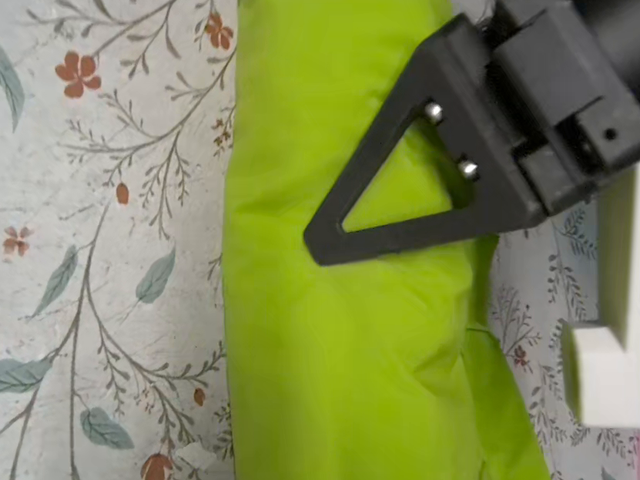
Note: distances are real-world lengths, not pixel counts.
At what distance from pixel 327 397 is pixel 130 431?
0.278 ft

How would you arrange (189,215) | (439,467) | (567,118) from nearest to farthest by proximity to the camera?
(567,118) → (439,467) → (189,215)

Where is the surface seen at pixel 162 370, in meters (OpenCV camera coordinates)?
(-0.068, 0.052, 0.212)

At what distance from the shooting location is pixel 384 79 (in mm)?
199

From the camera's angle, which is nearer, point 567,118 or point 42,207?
point 567,118

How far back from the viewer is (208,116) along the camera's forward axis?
0.246m

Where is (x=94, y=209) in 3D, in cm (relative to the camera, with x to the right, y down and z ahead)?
(-9.4, -1.1, 20.6)

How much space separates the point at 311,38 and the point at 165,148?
76 mm

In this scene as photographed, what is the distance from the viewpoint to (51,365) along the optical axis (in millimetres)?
186

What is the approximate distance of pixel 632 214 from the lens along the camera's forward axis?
168 millimetres

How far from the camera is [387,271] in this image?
0.630ft

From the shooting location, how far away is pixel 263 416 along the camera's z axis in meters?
0.187

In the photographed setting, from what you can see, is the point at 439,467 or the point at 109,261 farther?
the point at 109,261

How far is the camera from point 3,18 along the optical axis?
197mm

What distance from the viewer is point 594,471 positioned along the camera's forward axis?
38.8 cm

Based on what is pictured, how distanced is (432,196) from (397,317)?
4.1cm

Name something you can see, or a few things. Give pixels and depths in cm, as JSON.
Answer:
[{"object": "fabric", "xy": [340, 349], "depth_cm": 18.5}]

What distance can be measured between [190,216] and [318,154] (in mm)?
71
